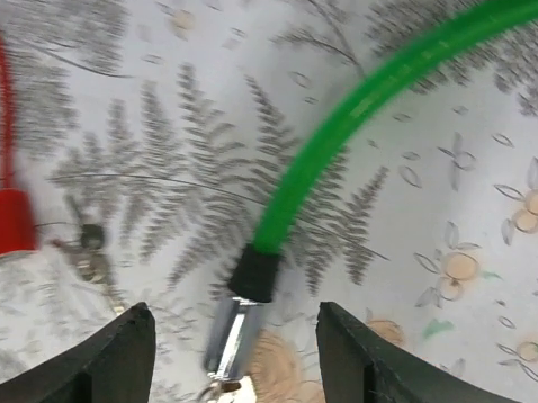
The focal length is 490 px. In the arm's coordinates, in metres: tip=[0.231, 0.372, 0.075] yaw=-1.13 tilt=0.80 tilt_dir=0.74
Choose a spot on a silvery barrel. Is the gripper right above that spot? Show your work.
Silvery barrel: pixel (234, 333)
Spot straight below the gripper: (273, 284)
Offset right in the picture ≈ -0.016 m
Offset up in the picture ≈ -0.021 m
Picture right, in the arm's axes = (cos(yaw), sin(yaw)) = (cos(-1.13), sin(-1.13)) = (0.427, -0.904)
Picture up, in the arm's axes = (-sin(yaw), cos(yaw)) = (0.904, 0.427)
Move = offset right * picture right + offset up * picture up = -0.016 * (0.427, -0.904) + (-0.021) * (0.904, 0.427) = (-0.026, 0.005) m
Target = tip + move = (0.231, 0.372) + (-0.026, 0.005) = (0.205, 0.377) m
Distance to move = sqrt((-0.026)^2 + 0.005^2) = 0.026 m
Lined up (within 0.02 m)? 0.026 >= 0.02, so no
